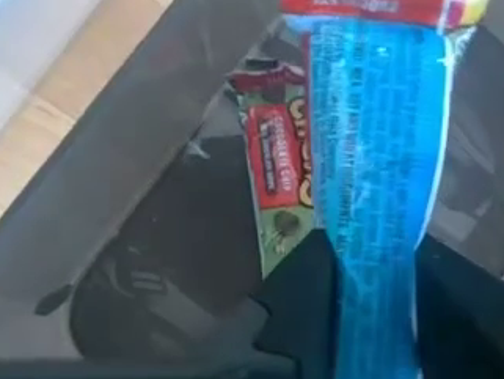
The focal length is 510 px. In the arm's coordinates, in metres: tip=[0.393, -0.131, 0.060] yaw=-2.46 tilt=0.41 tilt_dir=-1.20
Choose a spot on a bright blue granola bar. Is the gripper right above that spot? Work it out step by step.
Bright blue granola bar: pixel (377, 126)
Going straight down, the gripper lands at: (358, 260)
Error right in the picture ≈ -0.002 m
Error up in the picture ≈ 0.026 m
Picture right, in the arm's axes = (cos(yaw), sin(yaw)) = (cos(-2.46), sin(-2.46)) = (-0.777, -0.630)
Picture up, in the arm's axes = (-sin(yaw), cos(yaw)) = (0.630, -0.777)
Move = error right × picture right + error up × picture up = -0.002 × (-0.777, -0.630) + 0.026 × (0.630, -0.777) = (0.018, -0.019) m
New position = tip + move = (0.393, -0.131) + (0.018, -0.019) = (0.411, -0.150) m
Length of the move = √(0.018² + (-0.019)²) = 0.026 m
Lined up (within 0.02 m)? 0.026 ≥ 0.02, so no
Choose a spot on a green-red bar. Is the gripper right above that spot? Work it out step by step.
Green-red bar: pixel (272, 164)
Going straight down, the gripper lands at: (358, 260)
Error right in the picture ≈ -0.017 m
Error up in the picture ≈ 0.022 m
Picture right, in the arm's axes = (cos(yaw), sin(yaw)) = (cos(-2.46), sin(-2.46)) = (-0.777, -0.630)
Picture up, in the arm's axes = (-sin(yaw), cos(yaw)) = (0.630, -0.777)
Move = error right × picture right + error up × picture up = -0.017 × (-0.777, -0.630) + 0.022 × (0.630, -0.777) = (0.027, -0.006) m
New position = tip + move = (0.393, -0.131) + (0.027, -0.006) = (0.420, -0.137) m
Length of the move = √(0.027² + (-0.006)²) = 0.028 m
Lined up (within 0.02 m)? 0.028 ≥ 0.02, so no
